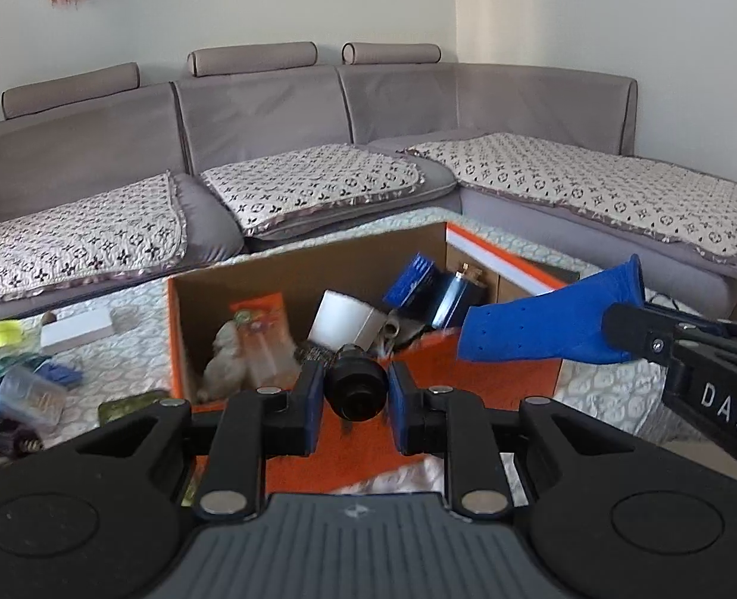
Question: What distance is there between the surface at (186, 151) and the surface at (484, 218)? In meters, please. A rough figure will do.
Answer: approximately 0.89 meters

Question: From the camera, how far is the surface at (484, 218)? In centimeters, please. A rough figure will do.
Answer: approximately 111 centimeters

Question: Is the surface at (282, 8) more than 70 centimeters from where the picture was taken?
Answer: yes

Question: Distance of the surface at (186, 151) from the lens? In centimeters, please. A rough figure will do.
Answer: approximately 121 centimeters

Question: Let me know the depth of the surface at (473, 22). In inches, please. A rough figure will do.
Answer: approximately 62 inches

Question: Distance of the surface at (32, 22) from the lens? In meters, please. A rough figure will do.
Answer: approximately 0.83 meters

